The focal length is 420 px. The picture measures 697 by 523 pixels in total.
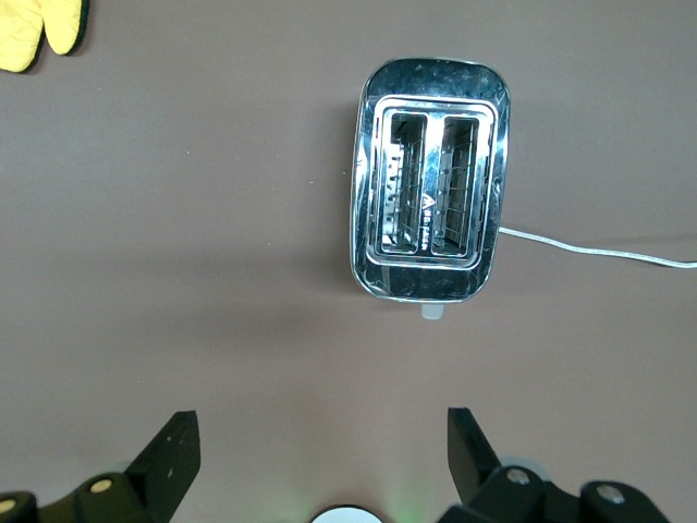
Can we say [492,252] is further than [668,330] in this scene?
No

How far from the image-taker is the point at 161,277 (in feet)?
2.070

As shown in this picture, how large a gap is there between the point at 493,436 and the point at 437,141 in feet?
1.598

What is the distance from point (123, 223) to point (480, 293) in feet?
1.767

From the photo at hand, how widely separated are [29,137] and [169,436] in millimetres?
664

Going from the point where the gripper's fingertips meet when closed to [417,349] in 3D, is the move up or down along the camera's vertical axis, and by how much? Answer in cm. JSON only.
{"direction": "down", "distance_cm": 7.1}

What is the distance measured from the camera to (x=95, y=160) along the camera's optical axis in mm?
604

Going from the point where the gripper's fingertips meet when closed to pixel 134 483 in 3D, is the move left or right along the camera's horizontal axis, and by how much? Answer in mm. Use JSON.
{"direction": "left", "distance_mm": 47}

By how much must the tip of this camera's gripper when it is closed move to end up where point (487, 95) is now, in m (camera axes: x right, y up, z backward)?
(0.143, 0.223, -0.244)

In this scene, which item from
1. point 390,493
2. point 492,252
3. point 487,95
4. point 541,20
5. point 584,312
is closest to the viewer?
point 487,95

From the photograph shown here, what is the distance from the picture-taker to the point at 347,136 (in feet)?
1.941

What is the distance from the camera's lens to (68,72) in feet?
1.922

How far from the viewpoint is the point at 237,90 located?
1.918 ft

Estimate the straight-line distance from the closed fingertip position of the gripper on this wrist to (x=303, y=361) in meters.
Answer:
0.498

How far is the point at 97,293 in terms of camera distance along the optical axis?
0.637m

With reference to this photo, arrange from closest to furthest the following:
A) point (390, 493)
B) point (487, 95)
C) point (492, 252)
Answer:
1. point (487, 95)
2. point (492, 252)
3. point (390, 493)

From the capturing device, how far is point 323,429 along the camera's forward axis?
668 mm

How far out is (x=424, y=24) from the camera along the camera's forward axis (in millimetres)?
565

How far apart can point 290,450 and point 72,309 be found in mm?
404

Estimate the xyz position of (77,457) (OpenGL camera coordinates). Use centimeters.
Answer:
(-44.7, -31.7, -68.3)

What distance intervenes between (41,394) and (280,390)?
1.259ft

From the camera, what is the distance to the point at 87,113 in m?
0.594

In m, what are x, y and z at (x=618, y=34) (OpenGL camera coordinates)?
(0.360, 0.309, -0.563)

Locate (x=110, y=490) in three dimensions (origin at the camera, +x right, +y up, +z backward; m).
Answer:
(-0.059, -0.056, -0.102)

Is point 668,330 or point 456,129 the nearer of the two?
point 456,129

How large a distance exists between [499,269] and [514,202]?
0.328 ft
